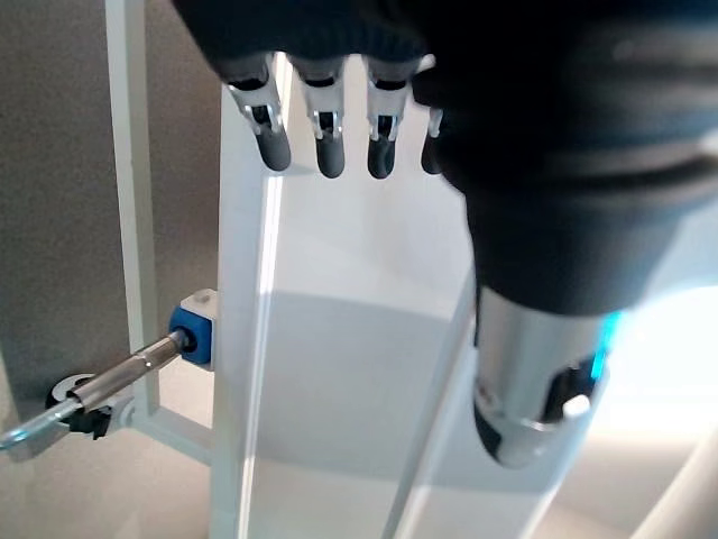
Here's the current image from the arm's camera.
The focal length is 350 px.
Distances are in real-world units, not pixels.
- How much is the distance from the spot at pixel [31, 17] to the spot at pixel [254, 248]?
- 15.5 inches
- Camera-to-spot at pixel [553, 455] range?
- 7.8 inches
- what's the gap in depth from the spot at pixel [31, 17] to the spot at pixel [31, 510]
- 5.6 inches
